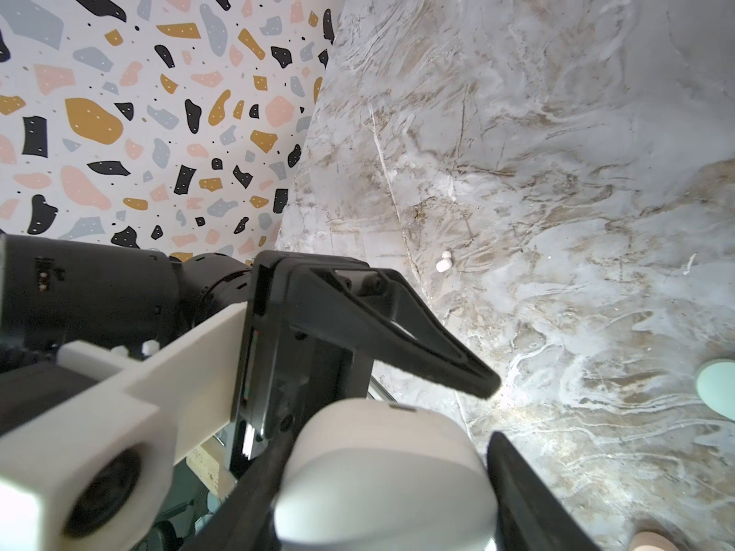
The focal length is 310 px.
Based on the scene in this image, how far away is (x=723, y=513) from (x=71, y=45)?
0.874m

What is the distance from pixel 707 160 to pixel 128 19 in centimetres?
72.8

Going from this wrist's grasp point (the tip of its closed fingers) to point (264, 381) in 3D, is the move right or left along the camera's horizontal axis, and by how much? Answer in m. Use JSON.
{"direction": "left", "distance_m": 0.047}

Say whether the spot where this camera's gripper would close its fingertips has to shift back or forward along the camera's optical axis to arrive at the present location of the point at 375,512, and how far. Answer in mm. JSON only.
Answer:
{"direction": "back", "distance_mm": 21}

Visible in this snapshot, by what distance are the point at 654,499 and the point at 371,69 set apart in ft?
2.058

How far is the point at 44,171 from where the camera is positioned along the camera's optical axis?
1.630 feet

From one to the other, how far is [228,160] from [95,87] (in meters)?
0.203

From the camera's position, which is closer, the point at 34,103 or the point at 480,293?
the point at 480,293

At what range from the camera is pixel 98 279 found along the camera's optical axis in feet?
0.517

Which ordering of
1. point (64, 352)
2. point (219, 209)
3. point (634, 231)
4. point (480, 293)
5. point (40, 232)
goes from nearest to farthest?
point (64, 352) → point (634, 231) → point (480, 293) → point (40, 232) → point (219, 209)

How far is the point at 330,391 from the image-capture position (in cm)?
16.1

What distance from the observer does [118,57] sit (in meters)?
0.488

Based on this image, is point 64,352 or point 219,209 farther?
point 219,209

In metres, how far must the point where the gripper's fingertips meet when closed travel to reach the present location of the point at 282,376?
0.055

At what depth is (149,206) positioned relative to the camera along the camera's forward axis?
59.6 cm

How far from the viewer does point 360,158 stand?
53.0 centimetres

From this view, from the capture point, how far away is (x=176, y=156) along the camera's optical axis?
58.6 centimetres

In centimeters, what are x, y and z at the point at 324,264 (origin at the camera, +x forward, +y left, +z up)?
(14.0, 1.9, 0.5)

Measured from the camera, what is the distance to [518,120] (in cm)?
35.0

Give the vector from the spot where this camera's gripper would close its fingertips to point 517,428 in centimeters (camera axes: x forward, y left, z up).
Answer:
(24.5, -16.5, -11.3)

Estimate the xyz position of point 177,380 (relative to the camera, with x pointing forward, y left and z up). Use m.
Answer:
(0.109, 0.063, -0.033)

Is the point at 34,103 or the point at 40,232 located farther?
the point at 40,232

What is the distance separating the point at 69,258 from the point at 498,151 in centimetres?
39.0

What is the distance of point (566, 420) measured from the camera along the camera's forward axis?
306 mm

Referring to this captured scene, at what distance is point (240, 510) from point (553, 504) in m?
0.066

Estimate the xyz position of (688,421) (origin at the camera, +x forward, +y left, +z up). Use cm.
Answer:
(24.4, -27.6, -11.7)

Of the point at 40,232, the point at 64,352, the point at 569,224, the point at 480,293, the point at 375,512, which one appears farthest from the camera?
the point at 40,232
